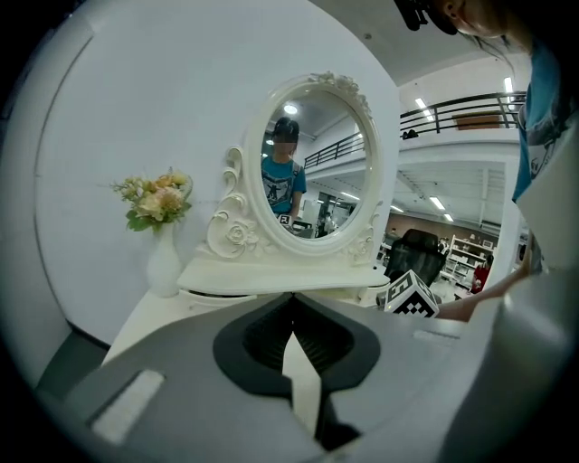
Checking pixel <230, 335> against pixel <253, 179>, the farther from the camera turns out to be pixel <253, 179>.
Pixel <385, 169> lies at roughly 0.547 m from the camera.
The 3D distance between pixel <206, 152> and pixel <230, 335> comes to 0.423 m.
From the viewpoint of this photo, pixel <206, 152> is 0.313 m away.
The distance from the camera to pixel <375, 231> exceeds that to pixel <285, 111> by 0.231 m.
